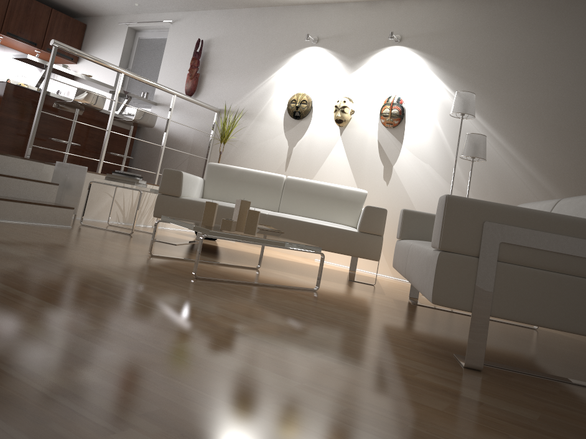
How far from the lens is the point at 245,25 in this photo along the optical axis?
6.42 m

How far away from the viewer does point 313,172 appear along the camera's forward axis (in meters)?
5.76

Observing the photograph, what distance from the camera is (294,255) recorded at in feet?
19.0

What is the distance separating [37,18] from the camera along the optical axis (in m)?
7.32

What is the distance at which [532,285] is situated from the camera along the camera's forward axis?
6.35 feet

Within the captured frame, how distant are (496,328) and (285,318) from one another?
4.94 ft

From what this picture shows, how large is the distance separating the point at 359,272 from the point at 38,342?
4.11 metres

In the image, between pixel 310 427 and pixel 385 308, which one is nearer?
pixel 310 427

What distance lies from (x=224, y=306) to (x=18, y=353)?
1.04 m

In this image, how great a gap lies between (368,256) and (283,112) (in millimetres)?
2500

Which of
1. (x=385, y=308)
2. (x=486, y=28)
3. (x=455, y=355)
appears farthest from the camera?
(x=486, y=28)

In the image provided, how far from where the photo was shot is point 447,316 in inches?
127

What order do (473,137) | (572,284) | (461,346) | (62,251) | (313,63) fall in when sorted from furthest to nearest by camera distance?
(313,63) > (473,137) > (62,251) > (461,346) > (572,284)

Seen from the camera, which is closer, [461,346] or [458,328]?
[461,346]

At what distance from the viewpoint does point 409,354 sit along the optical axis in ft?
6.60

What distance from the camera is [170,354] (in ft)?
4.71

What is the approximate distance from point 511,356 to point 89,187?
348 cm

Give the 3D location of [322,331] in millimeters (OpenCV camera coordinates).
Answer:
(109, 409, 2103)

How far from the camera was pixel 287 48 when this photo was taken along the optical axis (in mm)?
6073

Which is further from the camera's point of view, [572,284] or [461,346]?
[461,346]

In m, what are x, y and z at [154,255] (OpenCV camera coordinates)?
(-0.84, 0.22, 3.37)

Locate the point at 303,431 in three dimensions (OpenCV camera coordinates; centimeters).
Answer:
(2, 40, 111)

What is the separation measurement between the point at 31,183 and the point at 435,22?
12.9 feet
